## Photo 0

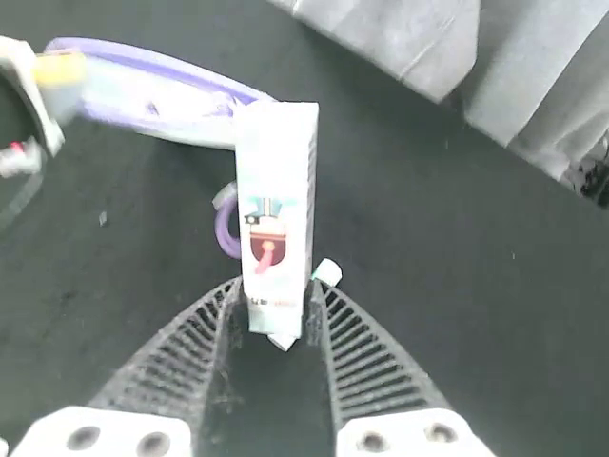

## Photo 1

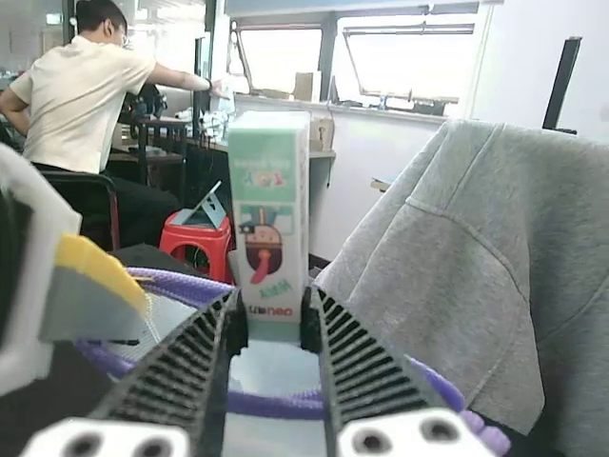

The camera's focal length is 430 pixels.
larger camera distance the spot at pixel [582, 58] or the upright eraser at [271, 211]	the spot at pixel [582, 58]
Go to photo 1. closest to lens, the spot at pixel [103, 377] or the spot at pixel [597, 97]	the spot at pixel [103, 377]
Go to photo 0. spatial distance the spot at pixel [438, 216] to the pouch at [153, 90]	11.1 inches
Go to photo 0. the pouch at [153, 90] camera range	9.8 inches
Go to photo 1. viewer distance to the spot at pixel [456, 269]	16.2 inches
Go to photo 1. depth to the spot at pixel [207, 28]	125.6 inches
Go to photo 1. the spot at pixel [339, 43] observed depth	104.1 inches
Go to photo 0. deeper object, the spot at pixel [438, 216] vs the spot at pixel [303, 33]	the spot at pixel [303, 33]
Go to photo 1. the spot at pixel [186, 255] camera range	81.6 inches
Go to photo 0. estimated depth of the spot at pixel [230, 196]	16.0 inches
